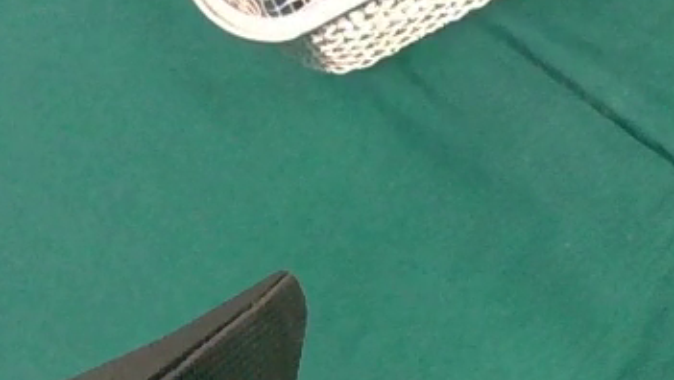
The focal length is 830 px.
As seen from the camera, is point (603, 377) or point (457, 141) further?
point (457, 141)

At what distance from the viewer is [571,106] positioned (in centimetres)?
29.5

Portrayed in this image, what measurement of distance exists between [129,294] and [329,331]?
0.077 metres

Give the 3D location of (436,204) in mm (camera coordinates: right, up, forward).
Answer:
(37, -5, 305)

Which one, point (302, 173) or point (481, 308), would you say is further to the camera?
point (302, 173)

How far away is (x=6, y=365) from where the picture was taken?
13.46 inches

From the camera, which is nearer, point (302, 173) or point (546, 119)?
point (546, 119)

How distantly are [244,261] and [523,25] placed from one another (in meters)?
0.135

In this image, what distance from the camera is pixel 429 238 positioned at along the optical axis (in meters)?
0.304

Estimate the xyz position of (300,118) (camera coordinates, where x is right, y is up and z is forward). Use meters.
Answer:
(-0.012, 0.027, 0.322)

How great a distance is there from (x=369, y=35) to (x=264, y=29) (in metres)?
0.035

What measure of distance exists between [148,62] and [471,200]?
0.136m

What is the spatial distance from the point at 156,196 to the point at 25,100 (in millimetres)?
66

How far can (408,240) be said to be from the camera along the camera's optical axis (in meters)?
0.306

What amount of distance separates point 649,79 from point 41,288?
0.787 feet

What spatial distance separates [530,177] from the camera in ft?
0.972

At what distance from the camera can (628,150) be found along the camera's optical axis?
0.944ft

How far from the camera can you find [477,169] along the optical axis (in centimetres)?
30.2

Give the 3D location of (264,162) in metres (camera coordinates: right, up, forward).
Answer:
(-0.025, 0.010, 0.324)

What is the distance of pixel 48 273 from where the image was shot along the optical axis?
0.342 metres

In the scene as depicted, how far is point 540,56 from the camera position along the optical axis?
300 millimetres
